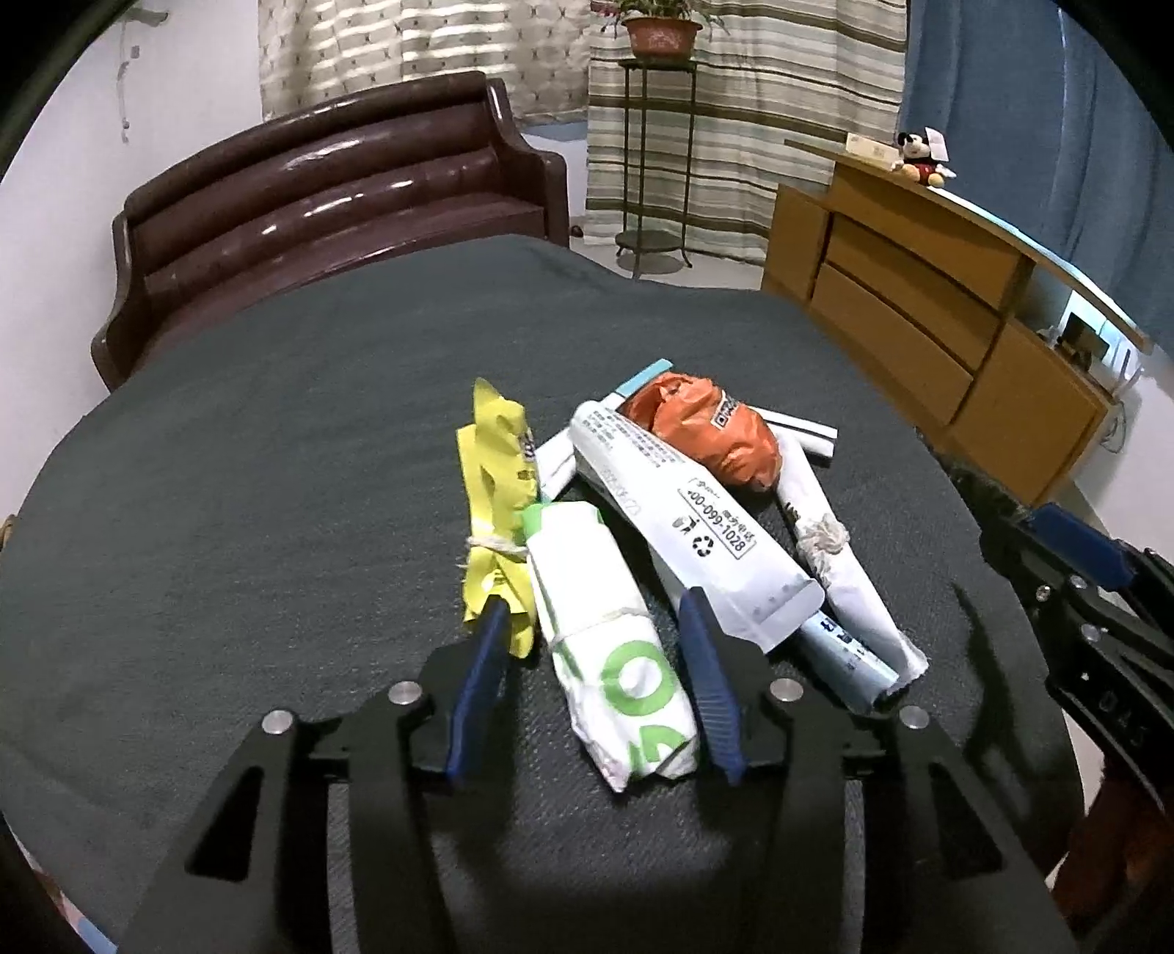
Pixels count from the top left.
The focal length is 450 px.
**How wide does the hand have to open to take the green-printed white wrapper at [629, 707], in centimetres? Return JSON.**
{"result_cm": 2.6}

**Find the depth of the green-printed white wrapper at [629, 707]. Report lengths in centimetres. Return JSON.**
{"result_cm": 9.2}

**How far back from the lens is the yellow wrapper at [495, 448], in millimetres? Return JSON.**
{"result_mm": 142}

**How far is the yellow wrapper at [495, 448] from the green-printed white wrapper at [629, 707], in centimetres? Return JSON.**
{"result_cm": 8.9}

